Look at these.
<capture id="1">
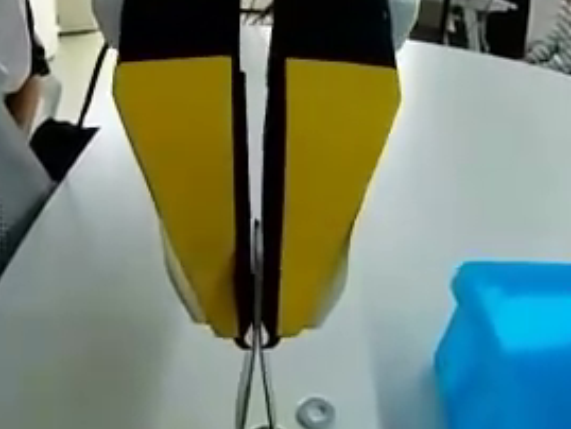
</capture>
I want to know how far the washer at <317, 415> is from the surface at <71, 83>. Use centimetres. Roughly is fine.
278 centimetres
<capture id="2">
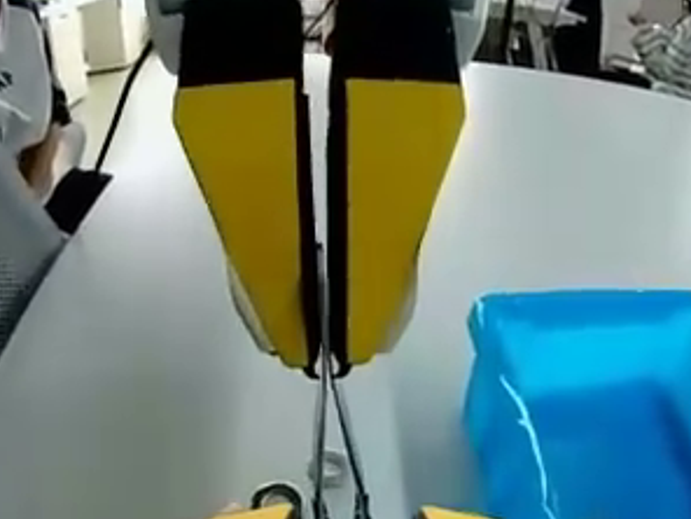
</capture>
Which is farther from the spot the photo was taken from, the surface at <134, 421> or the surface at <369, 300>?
the surface at <134, 421>
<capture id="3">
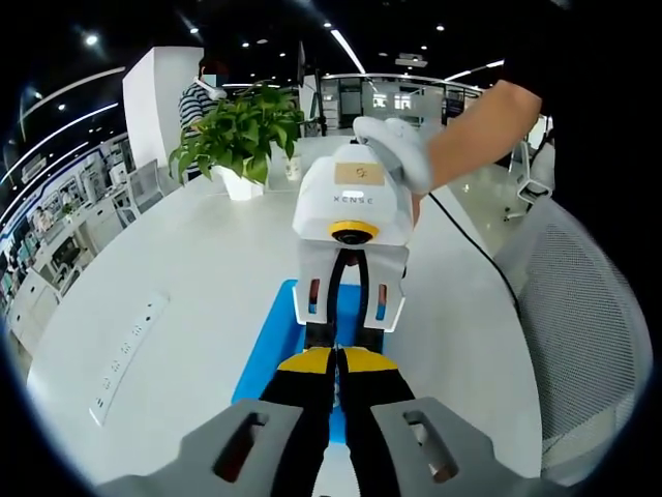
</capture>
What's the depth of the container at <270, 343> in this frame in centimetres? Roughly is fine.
21 centimetres
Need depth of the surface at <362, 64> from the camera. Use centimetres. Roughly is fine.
409 centimetres
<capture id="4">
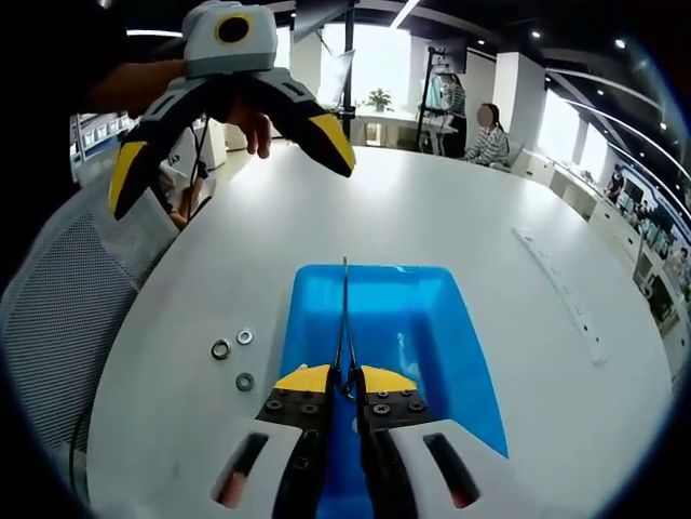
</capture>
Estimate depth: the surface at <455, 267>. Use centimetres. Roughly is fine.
26 centimetres
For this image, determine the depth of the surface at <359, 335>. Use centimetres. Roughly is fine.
18 centimetres
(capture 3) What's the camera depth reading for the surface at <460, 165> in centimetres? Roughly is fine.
20 centimetres
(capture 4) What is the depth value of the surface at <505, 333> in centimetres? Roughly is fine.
18 centimetres
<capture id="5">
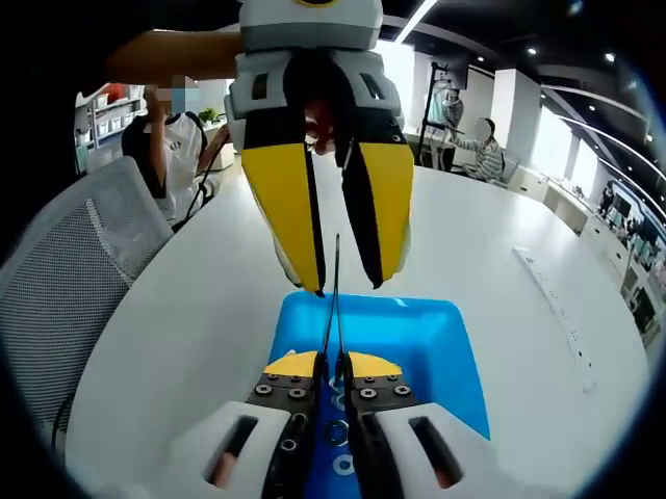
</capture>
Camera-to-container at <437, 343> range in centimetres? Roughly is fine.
14 centimetres
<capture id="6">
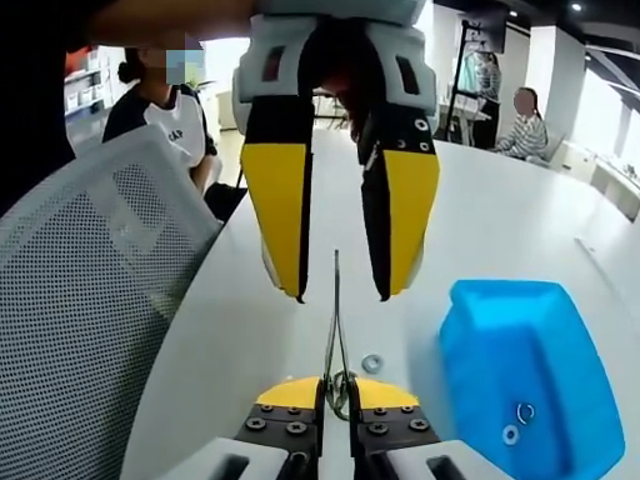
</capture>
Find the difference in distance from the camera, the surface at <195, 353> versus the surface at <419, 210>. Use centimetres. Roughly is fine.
9 centimetres
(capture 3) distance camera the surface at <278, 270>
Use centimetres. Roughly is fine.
35 centimetres
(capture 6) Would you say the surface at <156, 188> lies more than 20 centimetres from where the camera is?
yes
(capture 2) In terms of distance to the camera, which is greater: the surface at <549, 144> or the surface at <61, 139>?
the surface at <61, 139>
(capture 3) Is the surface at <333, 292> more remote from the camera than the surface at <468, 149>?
no
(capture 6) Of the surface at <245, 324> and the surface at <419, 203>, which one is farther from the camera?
the surface at <245, 324>
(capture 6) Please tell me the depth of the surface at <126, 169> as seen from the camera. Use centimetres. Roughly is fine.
21 centimetres
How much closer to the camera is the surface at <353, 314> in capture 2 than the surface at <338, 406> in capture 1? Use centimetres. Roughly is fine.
9 centimetres
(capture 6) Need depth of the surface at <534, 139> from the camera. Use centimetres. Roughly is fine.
149 centimetres
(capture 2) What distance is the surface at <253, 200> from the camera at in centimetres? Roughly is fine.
8 centimetres
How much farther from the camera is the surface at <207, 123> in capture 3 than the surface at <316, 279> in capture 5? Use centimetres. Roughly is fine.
38 centimetres
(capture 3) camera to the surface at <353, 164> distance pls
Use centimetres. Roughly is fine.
11 centimetres
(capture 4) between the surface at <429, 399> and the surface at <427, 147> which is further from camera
the surface at <427, 147>
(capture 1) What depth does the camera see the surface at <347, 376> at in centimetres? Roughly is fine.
18 centimetres
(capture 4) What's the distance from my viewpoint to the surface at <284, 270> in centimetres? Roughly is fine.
24 centimetres
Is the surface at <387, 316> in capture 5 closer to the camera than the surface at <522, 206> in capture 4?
yes
